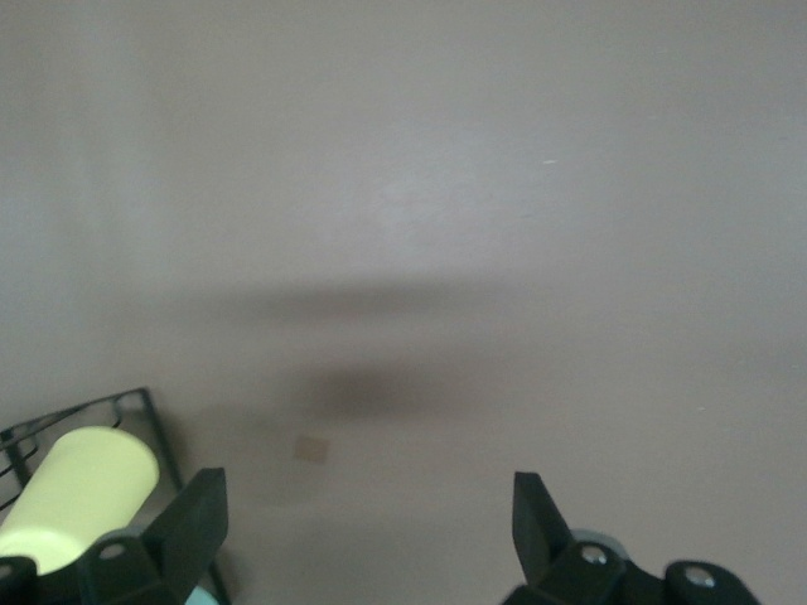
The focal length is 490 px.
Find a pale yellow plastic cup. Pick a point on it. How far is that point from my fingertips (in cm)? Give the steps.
Where the fingertips would meet: pixel (374, 482), depth ≈ 16.4 cm
Pale yellow plastic cup: pixel (96, 475), depth ≈ 31.8 cm
Forward = object depth - fingertip depth = 31.8 - 16.4 = 15.4 cm
Right of the fingertips ≈ -19.3 cm
Down from the fingertips ≈ 5.3 cm
Distance = √(forward² + right² + down²) = √(15.4² + (-19.3)² + 5.3²) = 25.3 cm
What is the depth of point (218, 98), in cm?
39.8
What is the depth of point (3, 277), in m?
0.412
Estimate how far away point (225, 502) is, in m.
0.152
